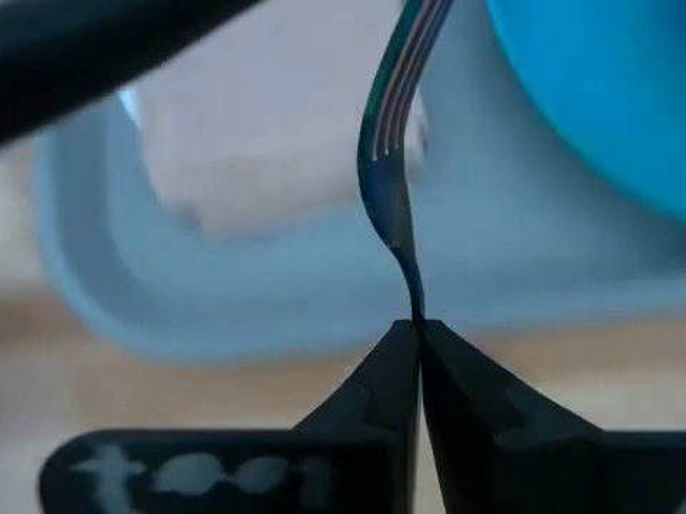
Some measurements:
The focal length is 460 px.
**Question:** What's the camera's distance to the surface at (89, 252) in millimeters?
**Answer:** 208 mm.

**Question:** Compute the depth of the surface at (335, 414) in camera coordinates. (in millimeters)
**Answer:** 64 mm.

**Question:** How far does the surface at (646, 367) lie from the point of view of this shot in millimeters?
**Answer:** 198 mm.

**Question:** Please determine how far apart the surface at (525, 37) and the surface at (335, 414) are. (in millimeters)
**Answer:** 191 mm.

